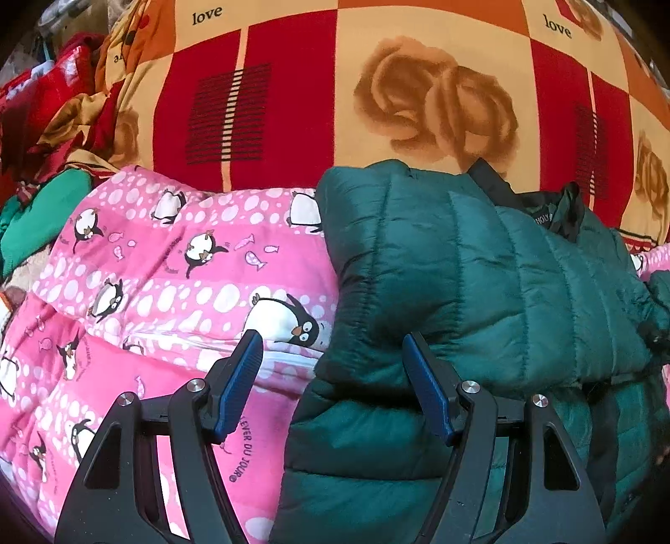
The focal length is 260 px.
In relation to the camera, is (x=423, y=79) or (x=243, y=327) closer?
(x=243, y=327)

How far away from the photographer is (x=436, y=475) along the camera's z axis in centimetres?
9.0

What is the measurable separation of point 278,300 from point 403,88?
0.256m

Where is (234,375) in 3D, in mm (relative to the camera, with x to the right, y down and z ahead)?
(-35, 36, 83)

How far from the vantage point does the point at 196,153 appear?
0.279 metres

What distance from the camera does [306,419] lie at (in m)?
0.115

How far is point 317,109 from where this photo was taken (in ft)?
0.817

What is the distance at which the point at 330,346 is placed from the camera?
0.406ft

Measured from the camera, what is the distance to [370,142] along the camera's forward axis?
253mm

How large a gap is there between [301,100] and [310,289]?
8.68 inches

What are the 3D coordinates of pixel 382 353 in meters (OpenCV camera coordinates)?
(0.024, 0.038, 0.119)

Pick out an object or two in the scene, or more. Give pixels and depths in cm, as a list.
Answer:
- pink penguin blanket (167, 272): 20.5 cm

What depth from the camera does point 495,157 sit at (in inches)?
9.23

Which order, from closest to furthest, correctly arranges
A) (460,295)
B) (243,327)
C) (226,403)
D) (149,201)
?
(226,403), (460,295), (243,327), (149,201)

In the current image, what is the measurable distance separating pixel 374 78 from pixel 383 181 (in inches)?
5.99

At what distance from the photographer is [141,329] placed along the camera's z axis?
6.52 inches

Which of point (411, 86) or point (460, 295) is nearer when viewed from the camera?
point (460, 295)
